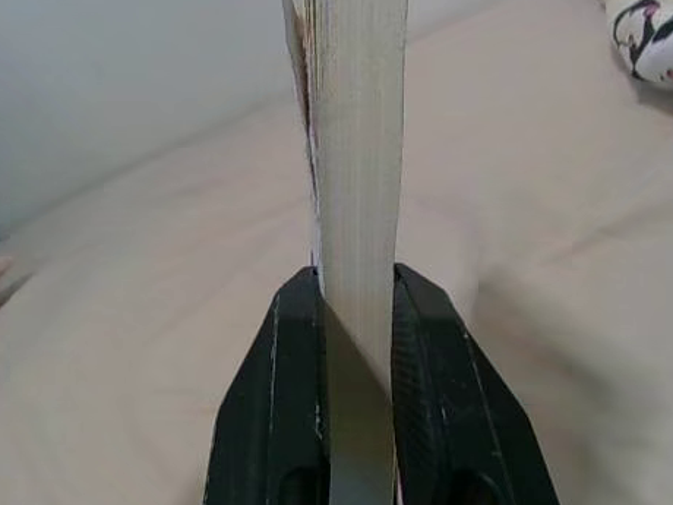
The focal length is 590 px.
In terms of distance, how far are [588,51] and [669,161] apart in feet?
0.687

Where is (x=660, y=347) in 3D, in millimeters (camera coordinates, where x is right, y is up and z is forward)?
(161, -47, 308)

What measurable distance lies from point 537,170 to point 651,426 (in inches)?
9.06

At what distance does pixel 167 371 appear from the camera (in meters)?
0.532

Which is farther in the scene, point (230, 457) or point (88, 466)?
point (88, 466)

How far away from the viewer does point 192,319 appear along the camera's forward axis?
574 mm

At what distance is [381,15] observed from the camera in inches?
3.37

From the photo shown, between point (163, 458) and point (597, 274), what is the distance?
1.084 feet

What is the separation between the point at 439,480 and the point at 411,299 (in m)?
0.029

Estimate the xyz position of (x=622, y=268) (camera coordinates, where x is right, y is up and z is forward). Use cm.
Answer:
(16.6, -0.9, 35.5)

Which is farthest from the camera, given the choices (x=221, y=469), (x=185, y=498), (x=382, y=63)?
(x=185, y=498)

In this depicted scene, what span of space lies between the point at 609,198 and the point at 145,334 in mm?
447

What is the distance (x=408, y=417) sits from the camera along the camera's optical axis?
80mm

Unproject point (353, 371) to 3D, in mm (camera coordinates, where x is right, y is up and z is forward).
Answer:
(2, -18, 94)

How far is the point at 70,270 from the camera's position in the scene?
0.865 m

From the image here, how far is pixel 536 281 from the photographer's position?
15.06 inches

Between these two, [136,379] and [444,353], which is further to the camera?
[136,379]

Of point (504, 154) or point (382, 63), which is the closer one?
point (382, 63)

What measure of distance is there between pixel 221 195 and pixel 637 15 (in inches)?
20.44

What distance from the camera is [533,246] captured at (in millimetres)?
405

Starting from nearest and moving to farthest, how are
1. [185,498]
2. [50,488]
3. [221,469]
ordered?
[221,469] < [185,498] < [50,488]

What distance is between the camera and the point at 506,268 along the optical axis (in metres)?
0.403

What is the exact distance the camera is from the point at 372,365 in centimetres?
9.4
